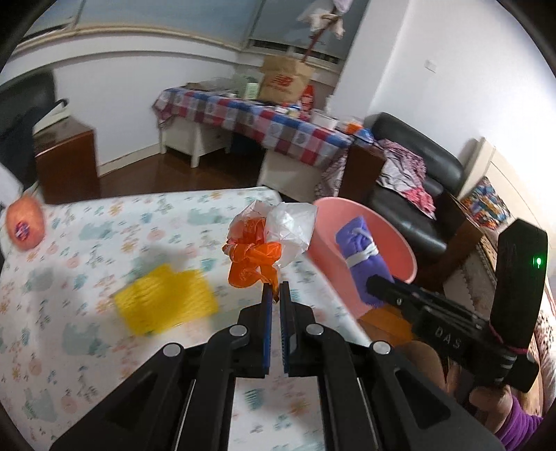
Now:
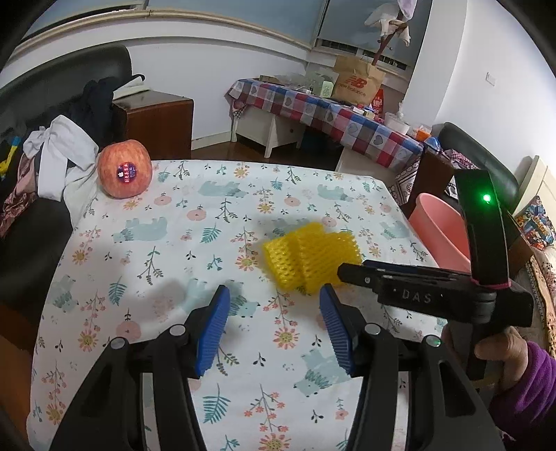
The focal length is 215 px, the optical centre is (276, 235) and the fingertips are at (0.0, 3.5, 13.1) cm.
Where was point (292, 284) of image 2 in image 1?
[137, 326]
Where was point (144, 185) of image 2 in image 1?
[39, 236]
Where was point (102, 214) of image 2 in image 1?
[14, 267]
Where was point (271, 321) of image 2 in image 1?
[119, 361]
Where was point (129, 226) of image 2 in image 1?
[30, 277]
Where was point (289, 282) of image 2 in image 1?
[134, 325]
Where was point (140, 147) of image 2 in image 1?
[31, 204]
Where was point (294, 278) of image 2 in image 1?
[138, 321]
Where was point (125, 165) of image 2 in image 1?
[20, 224]
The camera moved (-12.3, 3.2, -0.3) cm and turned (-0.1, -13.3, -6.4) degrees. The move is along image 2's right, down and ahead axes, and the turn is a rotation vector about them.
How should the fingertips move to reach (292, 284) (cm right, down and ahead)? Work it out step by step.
Same point in image 1: (137, 326)
Lens distortion: too large to triangulate
Depth by eye ≈ 19.3 cm
Right of the camera = (x - centre x) × depth / focal length = (292 - 276) × 19.3 / 215 = 1.4 cm
Down from the camera = (y - centre y) × depth / focal length = (284 - 235) × 19.3 / 215 = 4.4 cm
From the fingertips = (right, down, depth) - fingertips = (1.4, 4.4, 19.3) - (0.0, 3.5, 13.1) = (1.4, 0.9, 6.2) cm
Would the fingertips close on that exact spot? no
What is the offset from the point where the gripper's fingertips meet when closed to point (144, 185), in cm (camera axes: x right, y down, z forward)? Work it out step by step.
Same point in image 1: (39, 236)
Lens distortion: too large to triangulate
Depth by eye ≈ 23.6 cm
Right of the camera ≈ -17.2 cm
Down from the camera ≈ -6.5 cm
From the fingertips = (right, down, depth) - fingertips = (-17.2, -6.5, 23.6) - (0.0, 3.5, 13.1) = (-17.2, -10.0, 10.5) cm
Would the fingertips close on that exact spot? no
